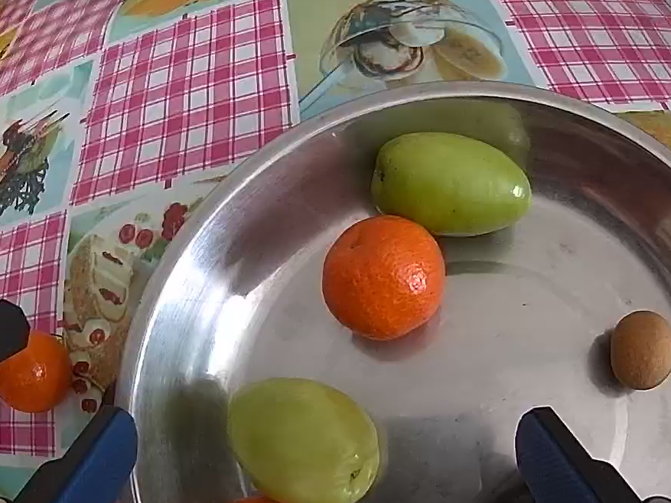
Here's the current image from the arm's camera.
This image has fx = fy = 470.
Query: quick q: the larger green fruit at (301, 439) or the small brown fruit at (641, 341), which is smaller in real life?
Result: small brown fruit
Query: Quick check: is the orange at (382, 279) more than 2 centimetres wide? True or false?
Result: True.
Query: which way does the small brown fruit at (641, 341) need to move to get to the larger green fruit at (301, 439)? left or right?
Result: left
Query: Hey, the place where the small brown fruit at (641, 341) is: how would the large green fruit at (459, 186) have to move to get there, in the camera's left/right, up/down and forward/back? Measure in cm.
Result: right 6.1, then down 5.1, then back 1.9
